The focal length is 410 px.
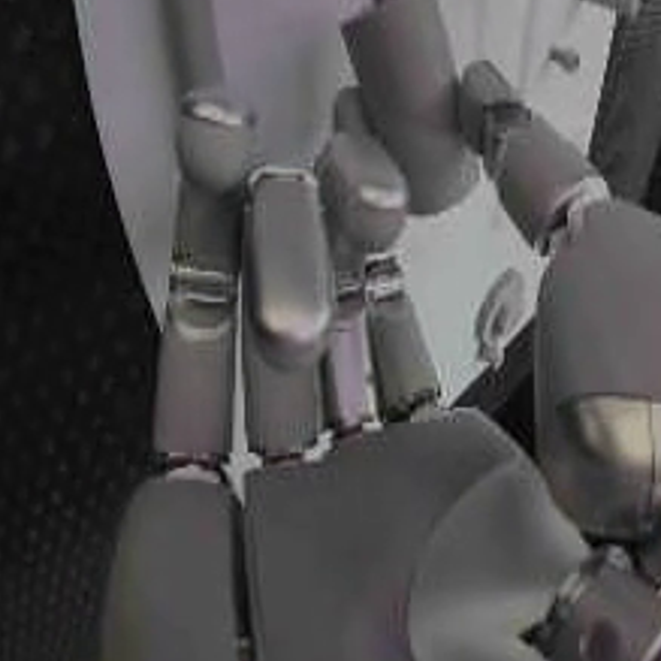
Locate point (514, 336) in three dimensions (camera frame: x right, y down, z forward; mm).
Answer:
(202, 12, 425)

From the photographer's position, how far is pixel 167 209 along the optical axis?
14.0cm

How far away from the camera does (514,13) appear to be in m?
0.176

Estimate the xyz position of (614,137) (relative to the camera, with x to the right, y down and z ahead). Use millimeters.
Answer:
(323, -165, 359)

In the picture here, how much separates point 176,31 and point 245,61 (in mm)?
33

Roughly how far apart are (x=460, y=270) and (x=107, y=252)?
218mm

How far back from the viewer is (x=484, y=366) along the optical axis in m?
0.395

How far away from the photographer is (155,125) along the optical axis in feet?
0.400

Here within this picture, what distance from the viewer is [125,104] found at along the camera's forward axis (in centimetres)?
11.3

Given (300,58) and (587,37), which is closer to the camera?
(300,58)

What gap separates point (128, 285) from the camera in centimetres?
15.1

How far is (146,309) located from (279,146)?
0.074 meters

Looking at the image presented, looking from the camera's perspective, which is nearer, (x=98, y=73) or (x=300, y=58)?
(x=98, y=73)

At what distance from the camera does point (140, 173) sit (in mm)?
128

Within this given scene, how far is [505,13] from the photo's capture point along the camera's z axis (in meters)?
0.173

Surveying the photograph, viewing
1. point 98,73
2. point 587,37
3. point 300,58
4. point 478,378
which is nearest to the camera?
point 98,73

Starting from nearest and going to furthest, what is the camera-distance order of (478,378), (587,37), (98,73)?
1. (98,73)
2. (587,37)
3. (478,378)

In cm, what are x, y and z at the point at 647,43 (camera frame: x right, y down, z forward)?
(36.4, -25.3, 31.3)

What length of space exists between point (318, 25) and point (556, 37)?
18.0 cm

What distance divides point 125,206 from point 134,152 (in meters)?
0.015

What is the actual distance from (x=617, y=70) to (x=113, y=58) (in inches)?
16.69

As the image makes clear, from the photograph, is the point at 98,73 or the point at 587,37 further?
the point at 587,37

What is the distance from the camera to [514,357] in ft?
1.517
